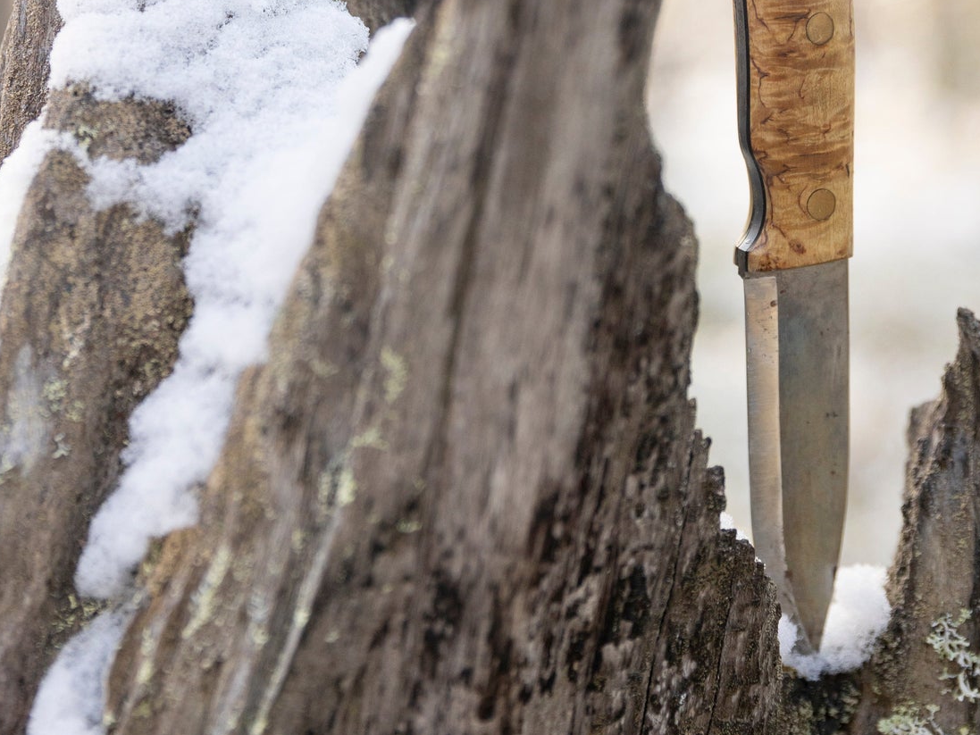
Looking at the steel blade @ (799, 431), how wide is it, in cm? 2.4cm
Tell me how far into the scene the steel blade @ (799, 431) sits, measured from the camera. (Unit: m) 0.333m
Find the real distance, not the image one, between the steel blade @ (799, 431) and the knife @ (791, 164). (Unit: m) 0.066m
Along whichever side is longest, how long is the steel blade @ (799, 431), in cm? 9.0cm
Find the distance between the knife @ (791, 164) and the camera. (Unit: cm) 31.6cm
